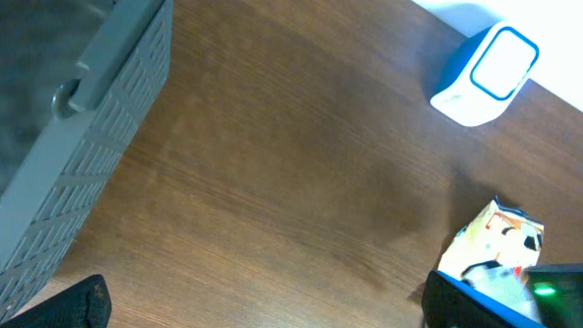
fingertip approach offset of the grey basket at (15, 232): 4.9 centimetres.
left/right shift for the grey basket at (15, 232): 11.7 centimetres left.
